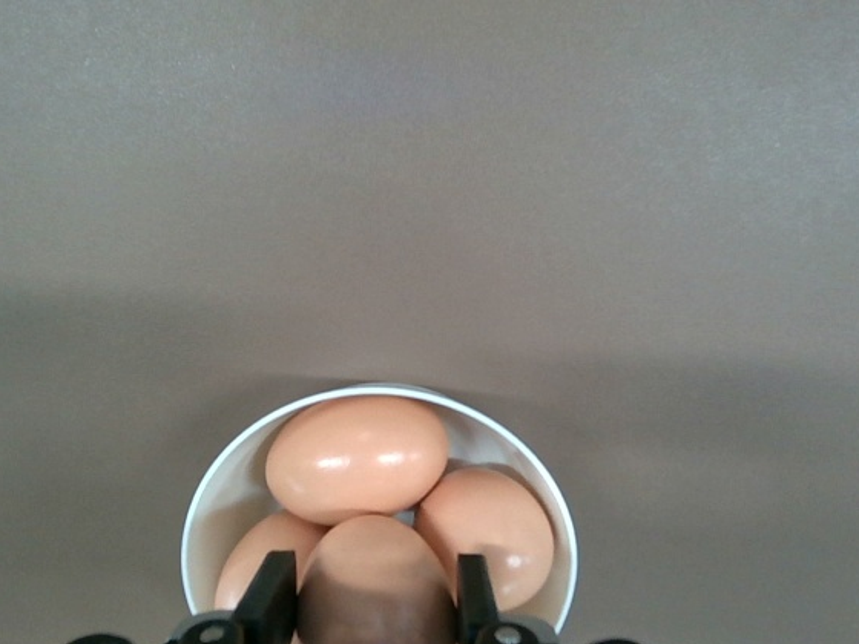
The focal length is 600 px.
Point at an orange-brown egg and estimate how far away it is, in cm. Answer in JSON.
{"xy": [355, 456], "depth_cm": 18.2}
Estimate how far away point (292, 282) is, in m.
0.20
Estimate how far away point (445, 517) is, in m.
0.19
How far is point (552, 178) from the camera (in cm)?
19.4
